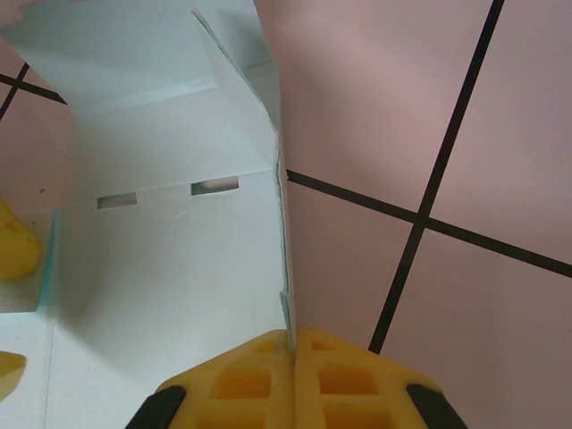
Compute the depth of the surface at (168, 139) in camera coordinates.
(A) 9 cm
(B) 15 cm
(B)
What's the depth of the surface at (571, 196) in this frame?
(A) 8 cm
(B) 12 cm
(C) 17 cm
(B)
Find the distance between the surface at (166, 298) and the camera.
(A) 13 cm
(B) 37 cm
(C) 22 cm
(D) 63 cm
(A)
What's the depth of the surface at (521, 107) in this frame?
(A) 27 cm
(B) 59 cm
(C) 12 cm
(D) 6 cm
(C)
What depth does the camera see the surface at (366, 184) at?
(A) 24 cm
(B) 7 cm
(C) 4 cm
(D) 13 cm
(D)
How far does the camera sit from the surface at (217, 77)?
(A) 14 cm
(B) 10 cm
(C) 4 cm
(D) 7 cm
(A)
